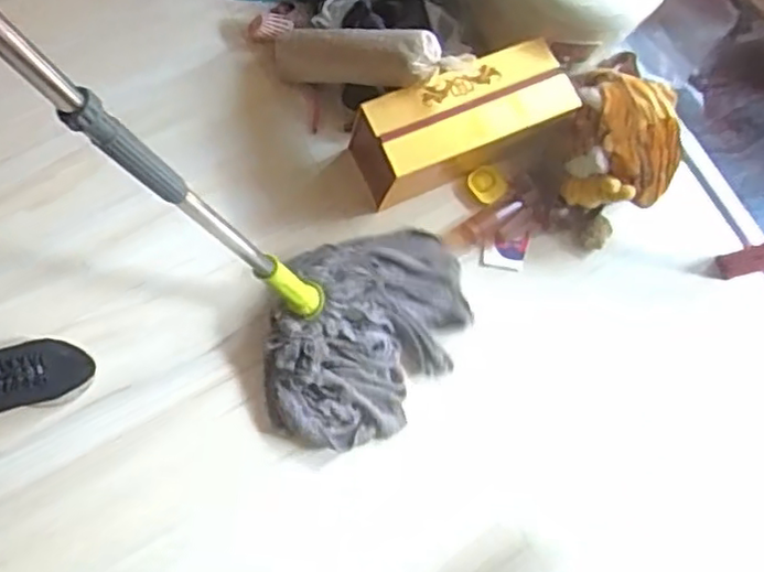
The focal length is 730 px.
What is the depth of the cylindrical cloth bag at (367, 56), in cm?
112.7
